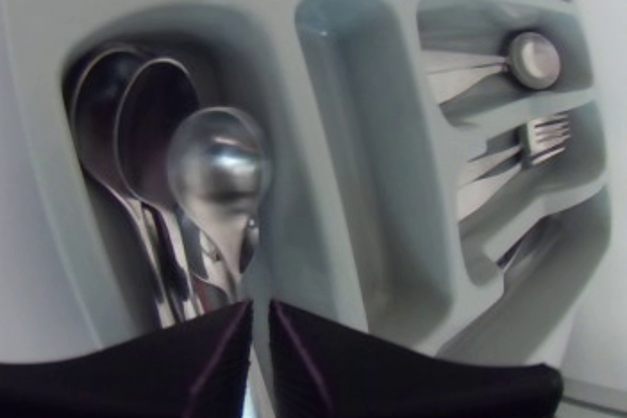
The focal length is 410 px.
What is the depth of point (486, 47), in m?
0.223
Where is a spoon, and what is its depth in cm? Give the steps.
Location: (217, 154)
Edges: (179, 202), (259, 202)
Apparent size = 259 - 179 = 80 px
Real size ≈ 2.1 cm
Depth = focal length · real size / apparent size = 410 · 2.1 / 80 = 10.8 cm
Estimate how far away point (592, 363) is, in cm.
48.8
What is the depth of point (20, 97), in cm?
8.1
